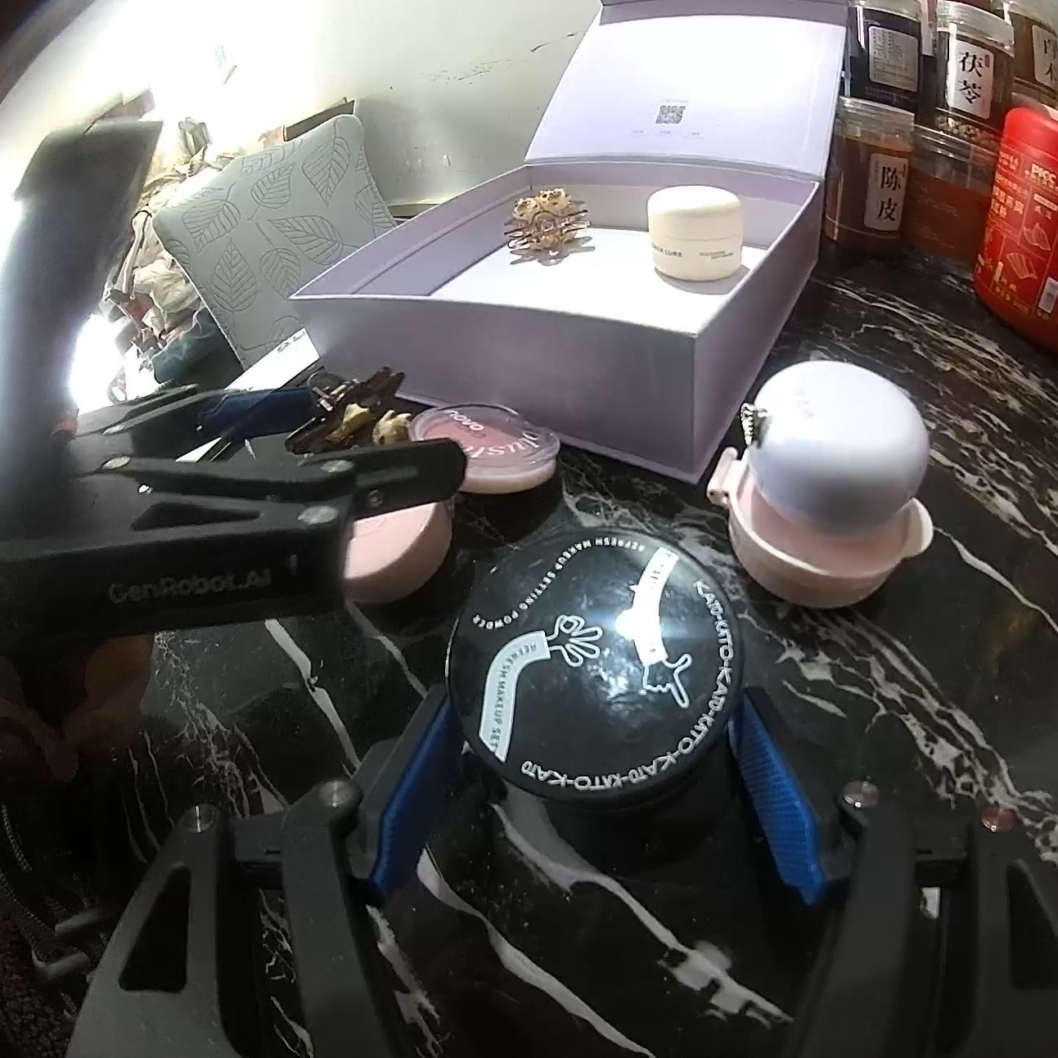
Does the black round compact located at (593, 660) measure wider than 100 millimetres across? No
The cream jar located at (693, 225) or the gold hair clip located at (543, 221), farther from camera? The more distant is the gold hair clip.
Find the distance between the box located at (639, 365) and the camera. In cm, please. I'd estimate 14.4 centimetres.
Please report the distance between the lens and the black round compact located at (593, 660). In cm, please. I'd estimate 10.7 centimetres.
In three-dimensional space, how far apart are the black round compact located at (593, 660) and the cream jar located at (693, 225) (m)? Estimated: 0.234 metres.
